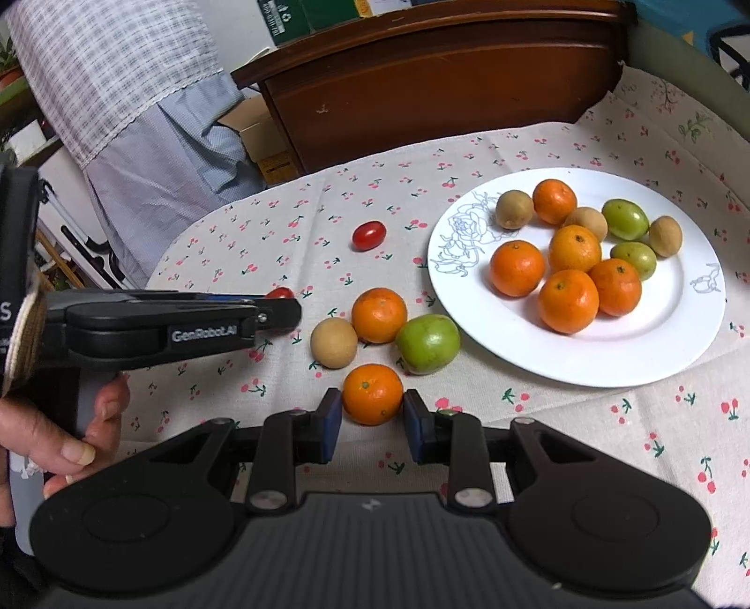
Of the green fruit at (428, 343) and the small orange, the one with the larger depth is the green fruit.
In reality, the green fruit at (428, 343) is 3.2 cm wide.
From the viewpoint of this photo, the white plate is 12.8 cm away.
The brown fruit at (334, 342) lies at roughly 19.0 cm from the camera.
The true width of the brown fruit at (334, 342) is 2.7 cm.
The estimated distance from the small orange at (373, 394) to the white plate at (656, 356) is 14.1 cm.
